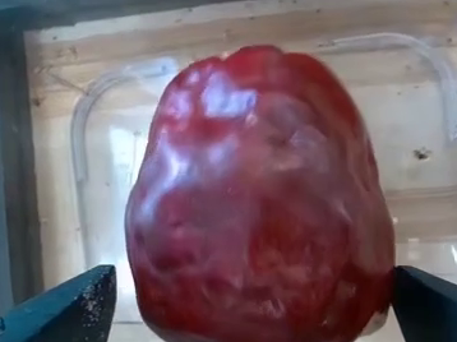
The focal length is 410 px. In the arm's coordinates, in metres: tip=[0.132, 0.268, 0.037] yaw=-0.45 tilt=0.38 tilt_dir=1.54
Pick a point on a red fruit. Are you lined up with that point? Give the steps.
Red fruit: at (261, 243)
Spot straight below the gripper: (260, 284)
Offset right in the image ≈ 0.002 m
Offset up in the image ≈ 0.013 m
Image right, in the arm's axes = (cos(yaw), sin(yaw)) = (cos(-0.45), sin(-0.45)) = (0.900, -0.435)
Image up, in the arm's axes = (-sin(yaw), cos(yaw)) = (0.435, 0.900)
Move = offset right × image right + offset up × image up = 0.002 × (0.900, -0.435) + 0.013 × (0.435, 0.900) = (0.007, 0.011) m
Target = tip + move = (0.132, 0.268) + (0.007, 0.011) = (0.139, 0.279) m
Distance to move = √(0.007² + 0.011²) = 0.013 m
Lined up (within 0.02 m)? 0.013 < 0.02, so yes
